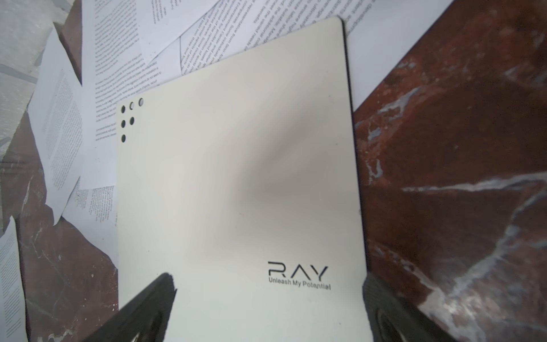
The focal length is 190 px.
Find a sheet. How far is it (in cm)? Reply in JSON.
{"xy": [55, 102], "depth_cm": 35.9}
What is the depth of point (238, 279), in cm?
15.3
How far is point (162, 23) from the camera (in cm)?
21.0
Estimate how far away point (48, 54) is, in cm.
38.1
